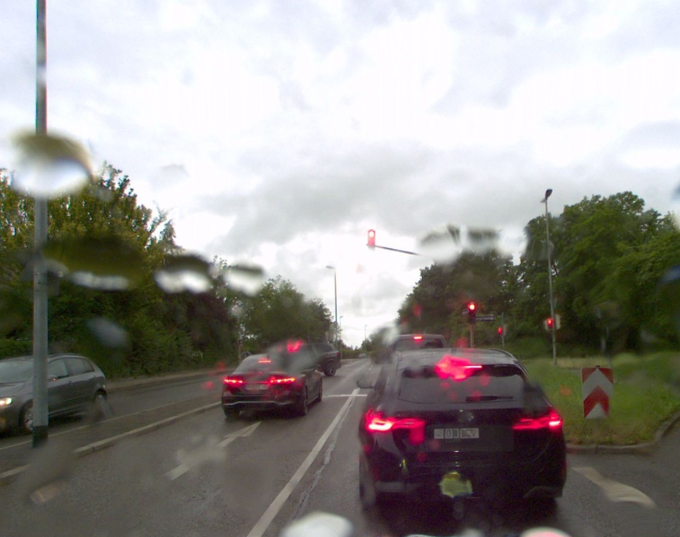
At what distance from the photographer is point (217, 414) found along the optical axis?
1202cm

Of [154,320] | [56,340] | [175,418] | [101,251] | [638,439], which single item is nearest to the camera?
[638,439]

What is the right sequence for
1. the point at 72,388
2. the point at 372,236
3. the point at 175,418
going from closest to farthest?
the point at 175,418 → the point at 72,388 → the point at 372,236

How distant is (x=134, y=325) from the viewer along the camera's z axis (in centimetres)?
3366

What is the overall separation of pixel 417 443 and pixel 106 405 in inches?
465

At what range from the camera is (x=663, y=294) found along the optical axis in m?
17.0

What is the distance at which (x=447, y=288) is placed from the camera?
6116 centimetres

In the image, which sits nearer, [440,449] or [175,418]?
[440,449]

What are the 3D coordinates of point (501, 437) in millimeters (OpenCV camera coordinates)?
(1321, 1347, 3944)

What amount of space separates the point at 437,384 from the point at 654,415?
602 cm

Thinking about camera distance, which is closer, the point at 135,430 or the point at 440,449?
the point at 440,449

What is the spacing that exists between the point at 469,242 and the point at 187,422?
5426 centimetres

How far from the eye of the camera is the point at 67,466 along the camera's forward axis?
706cm

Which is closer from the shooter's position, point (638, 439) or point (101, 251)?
point (638, 439)

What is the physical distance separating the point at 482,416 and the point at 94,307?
2661 centimetres

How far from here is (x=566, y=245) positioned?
4767 centimetres

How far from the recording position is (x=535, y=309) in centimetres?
4645

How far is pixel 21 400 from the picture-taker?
429 inches

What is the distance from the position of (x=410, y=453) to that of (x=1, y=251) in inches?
1109

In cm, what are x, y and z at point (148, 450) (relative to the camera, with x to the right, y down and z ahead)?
(-296, 285, 811)

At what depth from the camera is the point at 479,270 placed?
202 feet

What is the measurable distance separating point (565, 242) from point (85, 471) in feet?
159

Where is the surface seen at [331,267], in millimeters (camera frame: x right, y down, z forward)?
(-630, 46, 57097)
